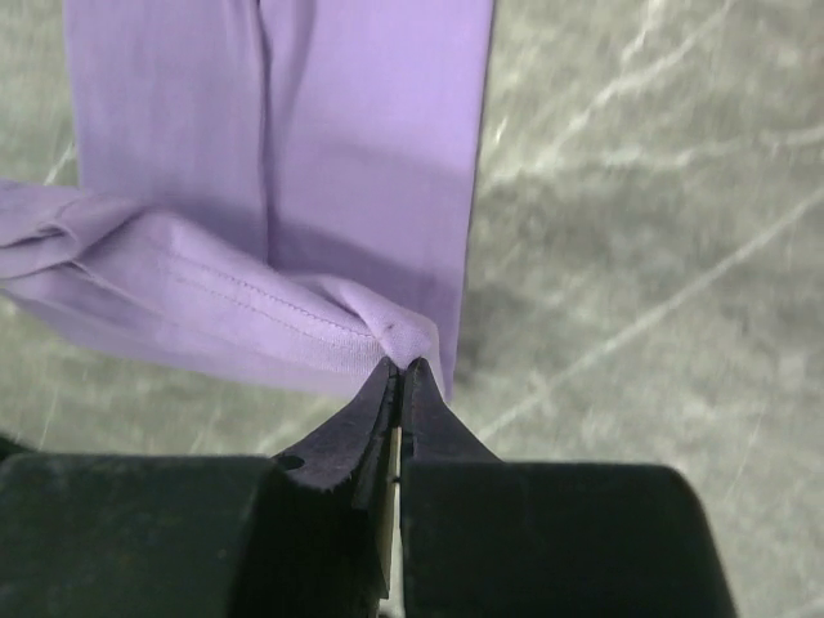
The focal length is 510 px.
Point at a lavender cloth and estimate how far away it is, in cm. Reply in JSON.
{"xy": [287, 142], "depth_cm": 26.6}
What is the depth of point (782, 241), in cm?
25.1
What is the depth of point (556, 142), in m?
0.249
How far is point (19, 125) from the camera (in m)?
0.281
